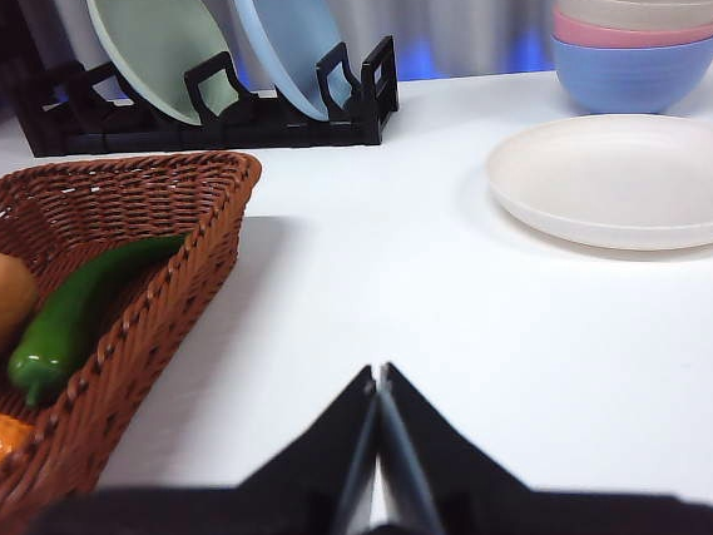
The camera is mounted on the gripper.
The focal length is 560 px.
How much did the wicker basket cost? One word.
Unknown

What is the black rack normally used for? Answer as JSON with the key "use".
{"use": "holding plates upright"}

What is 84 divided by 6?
84 divided by 6 is 14.

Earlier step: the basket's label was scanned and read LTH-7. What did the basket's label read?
It read LTH-7.

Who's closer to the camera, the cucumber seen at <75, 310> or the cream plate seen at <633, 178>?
That's the cucumber.

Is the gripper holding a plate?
No, the gripper isn't holding a plate.

